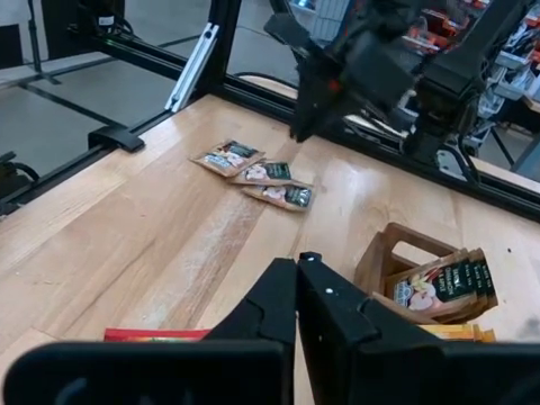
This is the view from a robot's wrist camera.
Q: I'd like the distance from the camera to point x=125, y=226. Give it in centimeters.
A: 32.4
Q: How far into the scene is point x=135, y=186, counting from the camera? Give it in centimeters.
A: 37.2
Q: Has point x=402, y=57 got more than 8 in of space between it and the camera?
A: Yes
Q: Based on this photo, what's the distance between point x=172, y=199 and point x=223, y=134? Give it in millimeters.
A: 172
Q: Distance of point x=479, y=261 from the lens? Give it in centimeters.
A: 29.4
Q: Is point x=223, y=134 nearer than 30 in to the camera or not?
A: Yes
